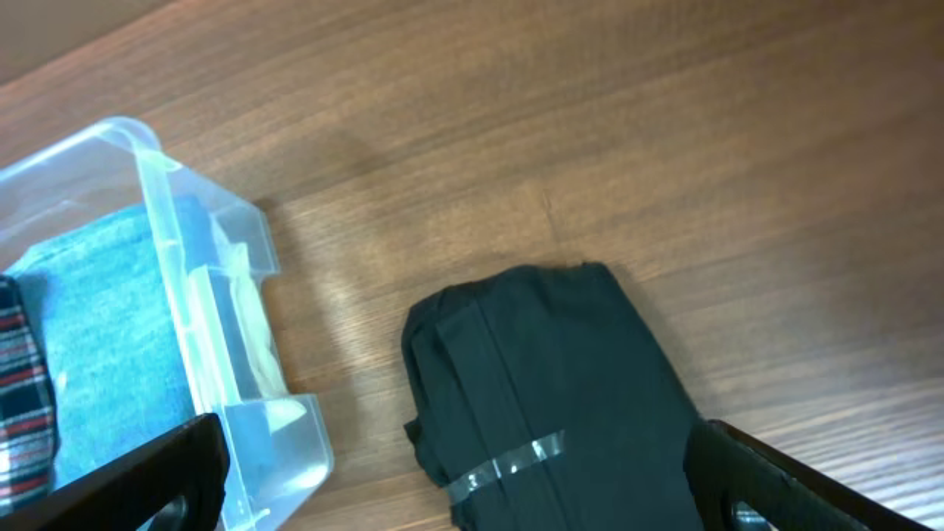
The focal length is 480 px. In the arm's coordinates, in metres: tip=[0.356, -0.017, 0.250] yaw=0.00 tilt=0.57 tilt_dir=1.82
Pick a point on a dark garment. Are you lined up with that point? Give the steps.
Dark garment: pixel (536, 360)
Going straight down, the gripper lands at: (522, 359)
Offset right in the image ≈ 0.009 m
Offset up in the image ≈ -0.001 m
Image right, in the arm's axes = (cos(yaw), sin(yaw)) = (cos(0.00), sin(0.00)) = (1.000, 0.000)
Image up, in the arm's axes = (-sin(yaw), cos(yaw)) = (0.000, 1.000)
Move = offset right · image right + offset up · image up = 0.009 · (1.000, 0.000) + (-0.001) · (0.000, 1.000) = (0.009, -0.001) m
Goal = tip + move = (0.356, -0.017) + (0.009, -0.001) = (0.365, -0.018) m
Length of the move = √(0.009² + (-0.001)²) = 0.009 m
Lined up (within 0.02 m)? 0.009 < 0.02, so yes
